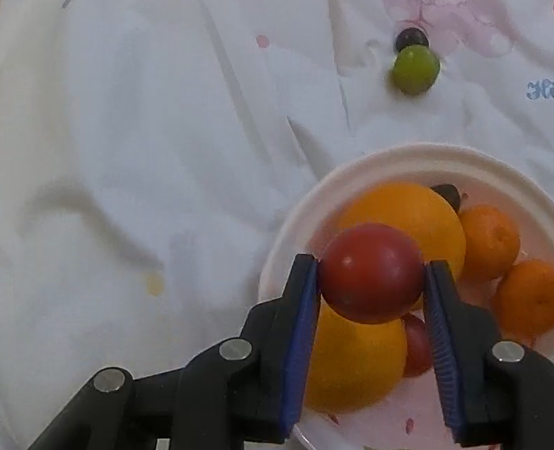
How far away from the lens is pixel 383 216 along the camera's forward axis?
18.5 cm

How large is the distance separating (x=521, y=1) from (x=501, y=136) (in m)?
0.15

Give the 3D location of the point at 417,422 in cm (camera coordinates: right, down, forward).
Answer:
(6.8, 10.8, 20.0)

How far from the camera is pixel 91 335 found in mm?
184

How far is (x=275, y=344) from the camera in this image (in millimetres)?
84

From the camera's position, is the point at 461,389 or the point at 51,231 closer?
the point at 461,389

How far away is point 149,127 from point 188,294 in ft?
0.30

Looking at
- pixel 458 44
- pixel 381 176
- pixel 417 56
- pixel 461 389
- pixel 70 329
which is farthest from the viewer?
pixel 458 44

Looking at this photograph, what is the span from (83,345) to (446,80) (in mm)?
278

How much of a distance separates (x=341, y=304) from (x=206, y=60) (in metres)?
0.18

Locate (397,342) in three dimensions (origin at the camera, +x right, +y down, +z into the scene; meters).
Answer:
(0.045, 0.047, 0.159)

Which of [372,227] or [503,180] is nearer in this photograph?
[372,227]

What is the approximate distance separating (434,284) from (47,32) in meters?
0.26

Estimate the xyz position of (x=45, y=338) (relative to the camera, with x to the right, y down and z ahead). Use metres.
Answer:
(-0.116, 0.058, 0.183)

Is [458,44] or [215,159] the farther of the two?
[458,44]

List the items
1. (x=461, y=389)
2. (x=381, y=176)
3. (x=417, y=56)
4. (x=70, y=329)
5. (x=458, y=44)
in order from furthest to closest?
1. (x=458, y=44)
2. (x=417, y=56)
3. (x=381, y=176)
4. (x=70, y=329)
5. (x=461, y=389)

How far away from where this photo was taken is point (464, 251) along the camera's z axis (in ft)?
0.62

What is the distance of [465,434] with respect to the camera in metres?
0.06

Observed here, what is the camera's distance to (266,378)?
0.254 ft

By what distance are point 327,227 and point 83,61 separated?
0.16 m

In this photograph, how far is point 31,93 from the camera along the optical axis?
21.6 centimetres

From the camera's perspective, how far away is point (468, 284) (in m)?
0.22

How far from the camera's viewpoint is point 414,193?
189 millimetres
